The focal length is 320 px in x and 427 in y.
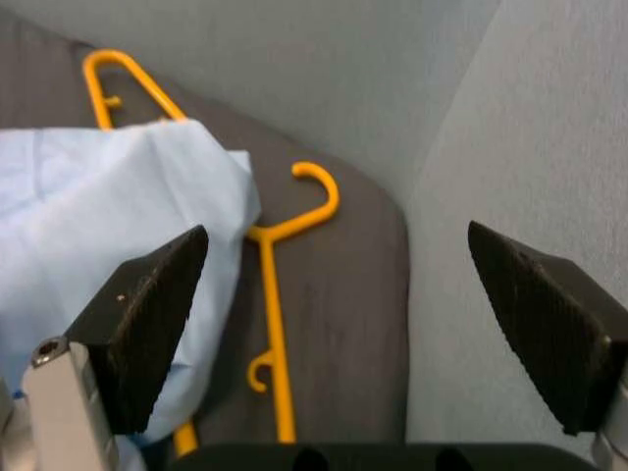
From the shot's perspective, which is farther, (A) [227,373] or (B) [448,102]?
(B) [448,102]

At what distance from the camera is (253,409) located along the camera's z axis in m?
0.233

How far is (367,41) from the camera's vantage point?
33.3 cm

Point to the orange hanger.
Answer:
(271, 325)

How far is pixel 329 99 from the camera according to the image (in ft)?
1.247

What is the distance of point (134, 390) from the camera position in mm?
75

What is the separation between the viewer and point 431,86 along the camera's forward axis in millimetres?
339

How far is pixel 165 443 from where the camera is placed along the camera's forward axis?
20.7 centimetres

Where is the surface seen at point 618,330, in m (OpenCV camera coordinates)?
(0.067, 0.015, 0.068)

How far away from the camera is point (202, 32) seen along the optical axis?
375 mm

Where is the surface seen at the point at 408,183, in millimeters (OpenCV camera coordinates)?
(124, -52, 405)

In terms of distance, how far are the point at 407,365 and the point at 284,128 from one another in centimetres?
26.1

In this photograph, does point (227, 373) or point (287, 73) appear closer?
point (227, 373)

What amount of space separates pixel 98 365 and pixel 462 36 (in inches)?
13.72

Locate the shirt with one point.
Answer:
[88,217]

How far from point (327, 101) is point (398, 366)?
237 millimetres

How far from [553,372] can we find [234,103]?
16.00 inches

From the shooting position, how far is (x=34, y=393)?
0.061 metres

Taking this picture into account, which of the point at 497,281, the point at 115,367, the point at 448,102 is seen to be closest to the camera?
the point at 115,367
